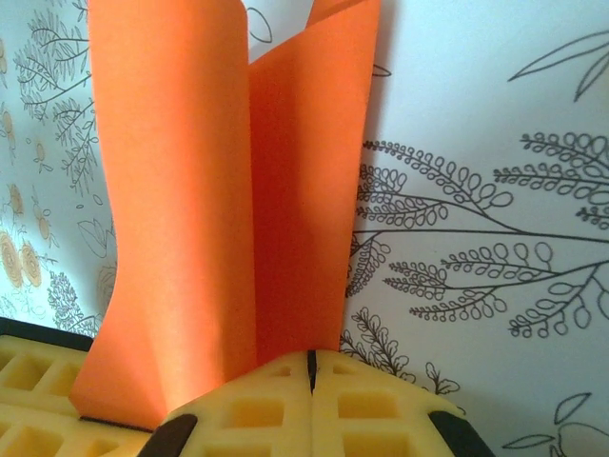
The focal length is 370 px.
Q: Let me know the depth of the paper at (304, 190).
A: Roughly 7.7 cm.
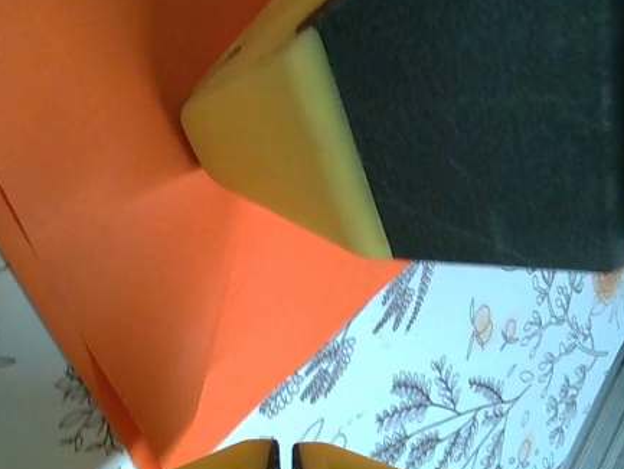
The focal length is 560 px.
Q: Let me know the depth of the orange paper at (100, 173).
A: Roughly 9.1 cm.
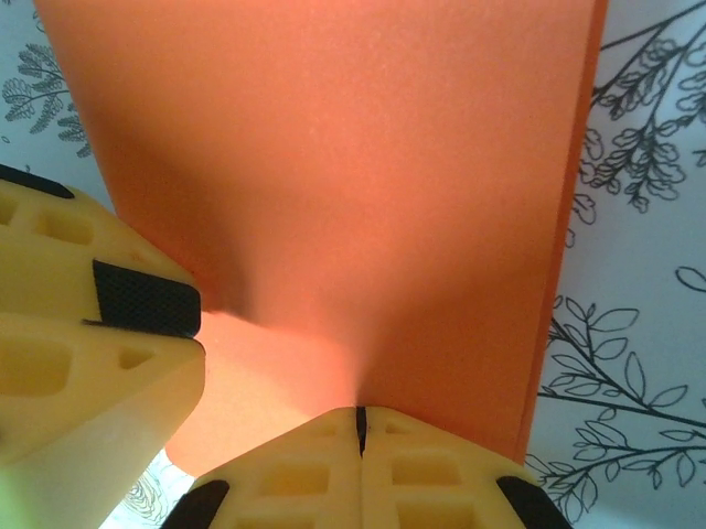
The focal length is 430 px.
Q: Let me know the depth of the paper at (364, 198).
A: Roughly 7.2 cm.
